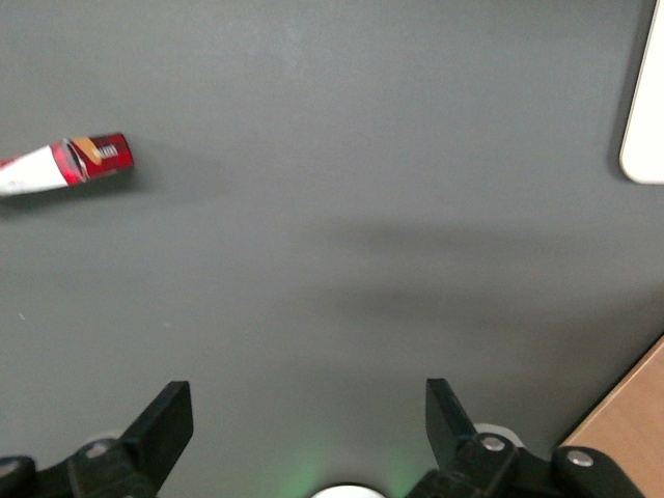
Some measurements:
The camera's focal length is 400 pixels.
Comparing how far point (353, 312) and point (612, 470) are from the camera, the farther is point (353, 312).
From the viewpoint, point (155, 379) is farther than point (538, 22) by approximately 159 millimetres.
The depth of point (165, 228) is 523 millimetres.
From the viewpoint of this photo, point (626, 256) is 516 millimetres away.
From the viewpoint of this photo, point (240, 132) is 483 millimetres away.
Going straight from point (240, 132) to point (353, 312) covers 275 millimetres.
